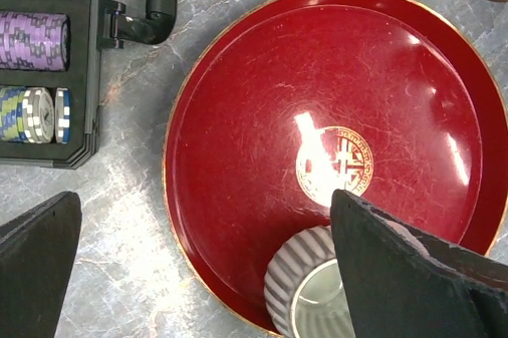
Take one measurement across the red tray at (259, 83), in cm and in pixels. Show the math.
True size ≈ 29.7 cm
Edge pixels: (167, 207), (493, 82)
Apparent size = √((493 − 167)² + (207 − 82)²) = 349 px
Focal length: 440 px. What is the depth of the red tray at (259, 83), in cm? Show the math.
Distance = focal length × true size / apparent size = 440 × 29.7 / 349 = 37.4 cm
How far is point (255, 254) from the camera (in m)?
0.379
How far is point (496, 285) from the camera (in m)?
0.070
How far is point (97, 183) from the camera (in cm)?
36.7
